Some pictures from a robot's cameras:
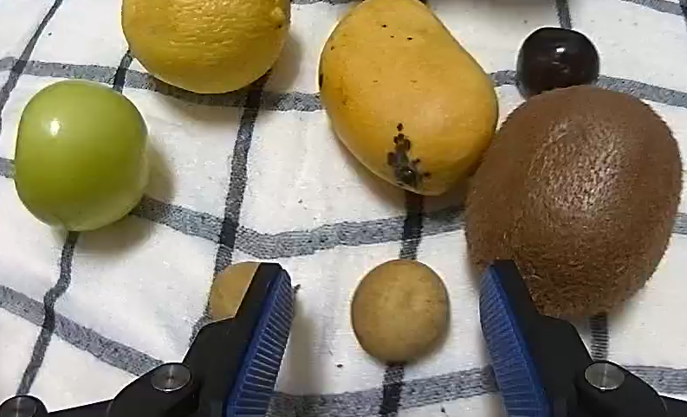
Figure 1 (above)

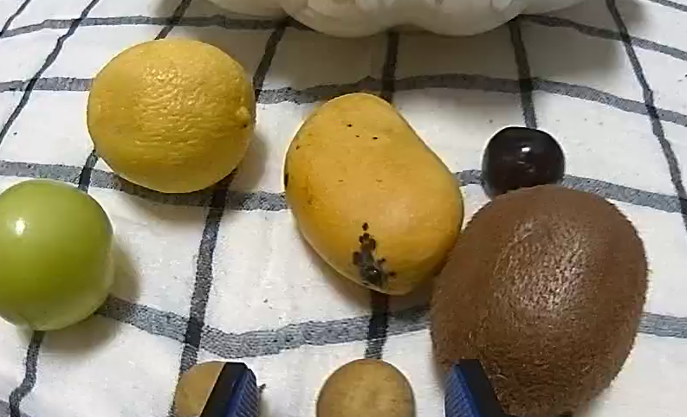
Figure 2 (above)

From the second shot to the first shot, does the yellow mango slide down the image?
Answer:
no
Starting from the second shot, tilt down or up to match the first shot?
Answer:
down
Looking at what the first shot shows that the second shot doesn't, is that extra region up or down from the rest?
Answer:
down
